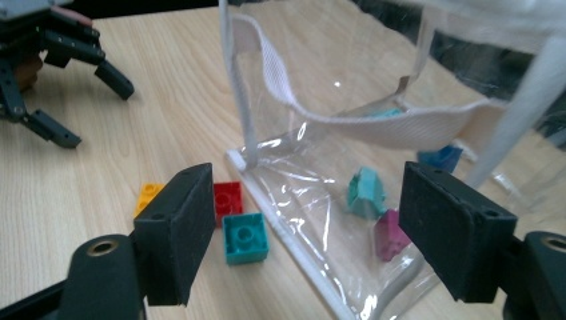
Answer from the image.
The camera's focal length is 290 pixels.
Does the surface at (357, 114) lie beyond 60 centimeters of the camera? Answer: no
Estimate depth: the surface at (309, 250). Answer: about 23.7 centimeters
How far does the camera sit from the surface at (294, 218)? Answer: about 25.5 centimeters
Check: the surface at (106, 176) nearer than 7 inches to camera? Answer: no
